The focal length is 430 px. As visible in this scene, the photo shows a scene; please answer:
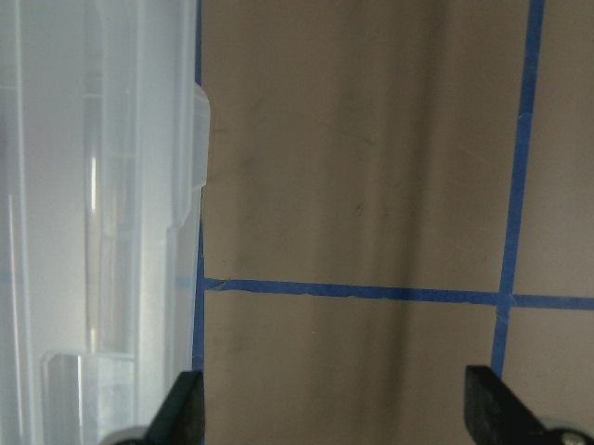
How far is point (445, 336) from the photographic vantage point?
0.335m

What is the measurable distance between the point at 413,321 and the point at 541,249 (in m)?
0.108

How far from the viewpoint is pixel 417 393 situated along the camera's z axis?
0.344 m

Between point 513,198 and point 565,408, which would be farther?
point 565,408

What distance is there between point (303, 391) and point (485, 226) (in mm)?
193

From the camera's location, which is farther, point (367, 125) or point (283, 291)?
point (283, 291)

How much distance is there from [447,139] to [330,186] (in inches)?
3.57

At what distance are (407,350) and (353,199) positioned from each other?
12.7cm

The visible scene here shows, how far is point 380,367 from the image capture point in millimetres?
343

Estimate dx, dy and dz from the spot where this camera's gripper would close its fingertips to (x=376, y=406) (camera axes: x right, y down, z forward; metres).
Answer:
(0.051, 0.091, 0.188)

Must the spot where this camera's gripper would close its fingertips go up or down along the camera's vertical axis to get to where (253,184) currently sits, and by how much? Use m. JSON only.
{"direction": "up", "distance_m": 0.086}

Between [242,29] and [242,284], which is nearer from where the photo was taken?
[242,29]

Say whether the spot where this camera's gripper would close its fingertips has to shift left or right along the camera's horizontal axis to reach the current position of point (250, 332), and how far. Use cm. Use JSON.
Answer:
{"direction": "left", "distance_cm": 5.1}

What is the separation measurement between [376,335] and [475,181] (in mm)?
139

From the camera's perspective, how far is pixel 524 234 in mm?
318

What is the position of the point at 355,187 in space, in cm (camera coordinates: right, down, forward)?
(4.2, -2.6, 32.2)

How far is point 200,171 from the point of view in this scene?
0.326 m

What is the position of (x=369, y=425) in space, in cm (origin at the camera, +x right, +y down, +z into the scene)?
(5.8, 16.5, 35.1)

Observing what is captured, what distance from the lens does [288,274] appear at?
1.103 ft

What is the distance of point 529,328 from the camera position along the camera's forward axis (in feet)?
1.080

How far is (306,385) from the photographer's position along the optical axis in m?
0.350

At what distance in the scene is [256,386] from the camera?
0.353 meters

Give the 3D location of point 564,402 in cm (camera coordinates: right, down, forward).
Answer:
(20.8, 14.2, 33.6)

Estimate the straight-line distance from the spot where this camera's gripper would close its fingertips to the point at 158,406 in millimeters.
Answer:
136

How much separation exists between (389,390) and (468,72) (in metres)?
0.248
